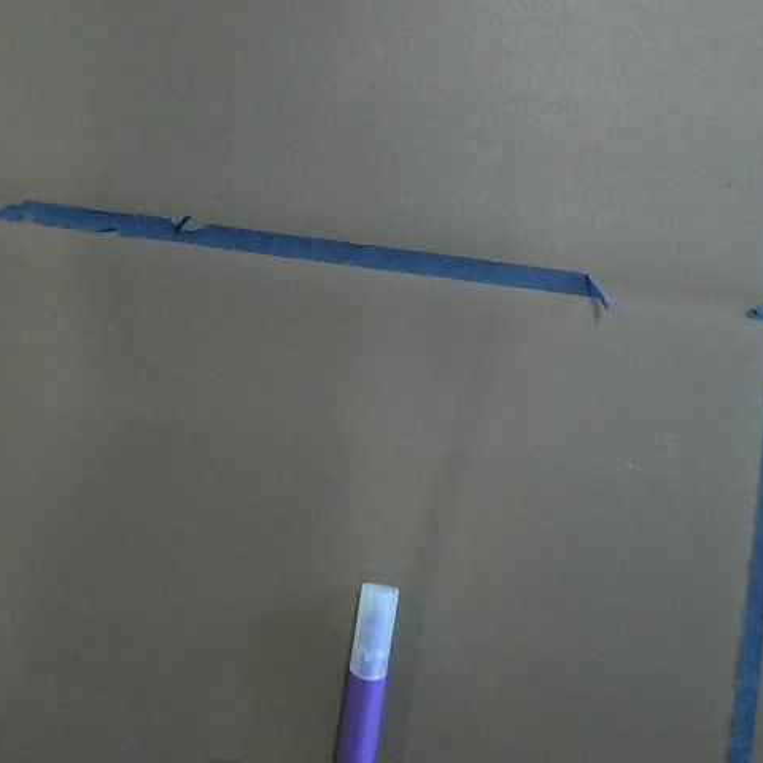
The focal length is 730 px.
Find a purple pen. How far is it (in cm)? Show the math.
Position in the image: (377, 603)
Edge pixels: (348, 672), (385, 677)
Span in the image = √((385 - 348)² + (677 - 672)²) = 37 px
True span ≈ 1.6 cm
Distance = focal length · true span / span in the image = 730 · 1.6 / 37 = 31.6 cm
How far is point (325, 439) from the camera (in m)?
0.317
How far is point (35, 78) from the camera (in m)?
0.320
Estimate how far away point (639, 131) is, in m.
0.323
